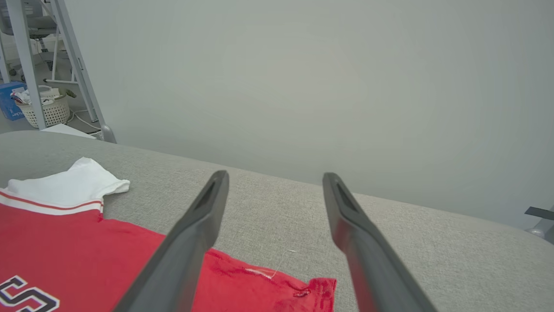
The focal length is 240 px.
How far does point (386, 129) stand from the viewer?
485 millimetres

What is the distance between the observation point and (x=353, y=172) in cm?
55.5

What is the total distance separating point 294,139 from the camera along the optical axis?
22.04 inches

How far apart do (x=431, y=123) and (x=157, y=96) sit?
2.124ft

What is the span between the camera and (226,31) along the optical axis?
0.483 meters

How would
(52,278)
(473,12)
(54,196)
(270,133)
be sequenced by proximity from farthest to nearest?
1. (270,133)
2. (473,12)
3. (54,196)
4. (52,278)

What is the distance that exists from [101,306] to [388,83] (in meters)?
0.509

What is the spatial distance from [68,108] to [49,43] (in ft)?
5.081

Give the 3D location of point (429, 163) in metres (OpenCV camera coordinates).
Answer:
(0.310, 0.015, 0.493)

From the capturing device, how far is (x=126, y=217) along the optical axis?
282 millimetres

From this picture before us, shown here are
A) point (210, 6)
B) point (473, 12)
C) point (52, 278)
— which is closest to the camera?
point (52, 278)

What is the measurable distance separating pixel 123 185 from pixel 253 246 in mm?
206

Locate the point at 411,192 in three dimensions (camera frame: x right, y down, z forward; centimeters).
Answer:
(29.8, 8.0, 53.6)

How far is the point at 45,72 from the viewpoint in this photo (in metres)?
2.226

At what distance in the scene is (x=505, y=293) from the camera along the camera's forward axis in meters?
0.243

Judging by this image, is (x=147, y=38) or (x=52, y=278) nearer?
(x=52, y=278)

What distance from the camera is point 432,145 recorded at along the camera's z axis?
0.474 metres

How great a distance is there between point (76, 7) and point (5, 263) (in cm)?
65.7

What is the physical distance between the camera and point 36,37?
198.4cm

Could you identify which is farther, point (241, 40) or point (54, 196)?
point (241, 40)

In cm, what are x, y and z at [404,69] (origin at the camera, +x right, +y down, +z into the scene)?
(22.3, -15.2, 42.2)

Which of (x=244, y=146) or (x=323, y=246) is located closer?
(x=323, y=246)

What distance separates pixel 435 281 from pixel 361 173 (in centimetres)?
31.6
